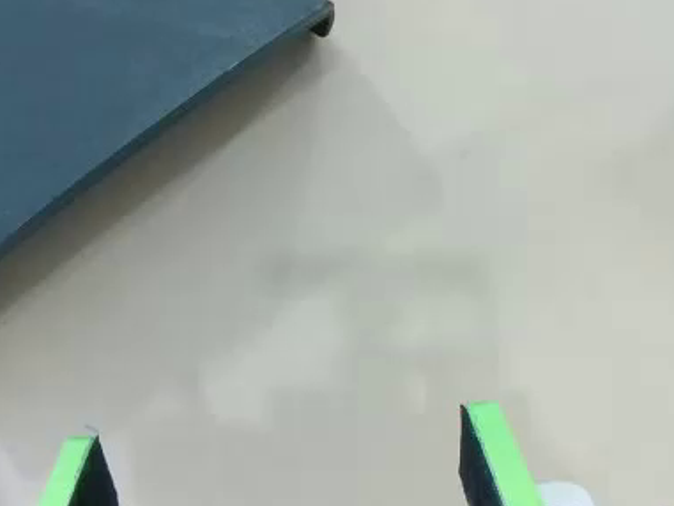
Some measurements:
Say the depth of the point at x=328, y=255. 25.0 cm.
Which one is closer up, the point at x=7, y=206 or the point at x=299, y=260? The point at x=7, y=206.
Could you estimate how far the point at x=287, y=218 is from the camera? 25.2 cm.
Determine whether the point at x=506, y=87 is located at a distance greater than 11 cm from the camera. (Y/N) Y.
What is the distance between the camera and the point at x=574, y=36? 25.2 cm.
